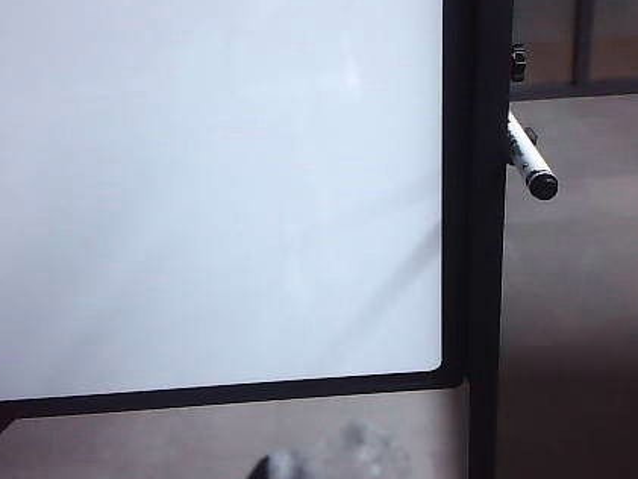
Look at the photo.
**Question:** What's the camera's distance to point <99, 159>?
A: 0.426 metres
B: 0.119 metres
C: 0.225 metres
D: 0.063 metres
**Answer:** A

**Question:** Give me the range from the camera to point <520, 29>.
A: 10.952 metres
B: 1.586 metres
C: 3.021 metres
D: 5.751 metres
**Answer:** C

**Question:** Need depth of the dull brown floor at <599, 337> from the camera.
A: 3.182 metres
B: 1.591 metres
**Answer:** B

